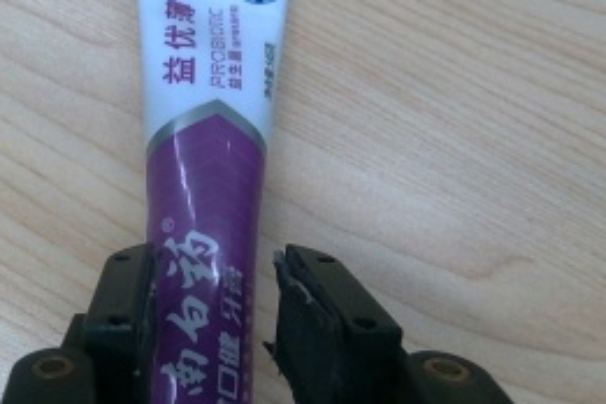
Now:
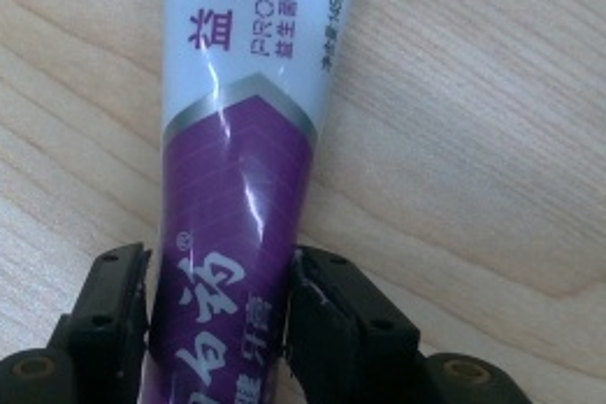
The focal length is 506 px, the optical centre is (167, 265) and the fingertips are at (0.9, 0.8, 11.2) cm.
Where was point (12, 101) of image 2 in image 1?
[18, 139]
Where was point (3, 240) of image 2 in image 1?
[9, 253]
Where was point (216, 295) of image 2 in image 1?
[197, 265]
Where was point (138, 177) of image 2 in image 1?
[124, 196]
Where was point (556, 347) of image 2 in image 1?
[482, 321]
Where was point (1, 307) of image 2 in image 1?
[7, 314]
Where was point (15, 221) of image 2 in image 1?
[19, 237]
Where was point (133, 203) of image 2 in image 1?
[121, 217]
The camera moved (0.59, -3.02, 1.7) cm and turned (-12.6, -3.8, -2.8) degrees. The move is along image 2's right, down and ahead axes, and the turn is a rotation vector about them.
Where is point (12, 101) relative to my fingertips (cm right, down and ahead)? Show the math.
Match in image 1: (18, 139)
Lens distortion: small
Corrected for the turn = (18, 139) rotated by (12.6, 3.8, 2.8) degrees = (52, 8)
Shift in y = 8 - 101 = -93 px
Pixels from centre = 8 - 265 = -257 px
Depth = (focal length * move down - pixels from centre * move ahead) / shift = (506 * (-3.02) - (-257) * 1.7) / (-93) = (-1528.12 - (-436.9)) / (-93) = -1091.22 / (-93) = 11.7 cm
Right of the camera = (x - centre x) * depth / focal length = (12 - 167) * 11.7 / 506 = -3.6 cm
Down from the camera = (y - centre y) * depth / focal length = (101 - 265) * 11.7 / 506 = -3.8 cm
From the fingertips = (right, down, depth) - fingertips = (-3.6, -3.8, 11.7) - (0.9, 0.8, 11.2) = (-4.5, -4.6, 0.5) cm
Between the fingers? no
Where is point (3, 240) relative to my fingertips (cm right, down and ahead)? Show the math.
Match in image 1: (9, 253)
Lens distortion: small
Corrected for the turn = (9, 253) rotated by (12.6, 3.8, 2.8) degrees = (44, 133)
Shift in y = 133 - 240 = -107 px
Pixels from centre = 133 - 265 = -132 px
Depth = (focal length * move down - pixels from centre * move ahead) / shift = (506 * (-3.02) - (-132) * 1.7) / (-107) = (-1528.12 - (-224.4)) / (-107) = -1303.72 / (-107) = 12.2 cm
Right of the camera = (x - centre x) * depth / focal length = (3 - 167) * 12.2 / 506 = -4.0 cm
Down from the camera = (y - centre y) * depth / focal length = (240 - 265) * 12.2 / 506 = -0.6 cm
From the fingertips = (right, down, depth) - fingertips = (-4.0, -0.6, 12.2) - (0.9, 0.8, 11.2) = (-4.9, -1.4, 1.0) cm
Between the fingers? maybe
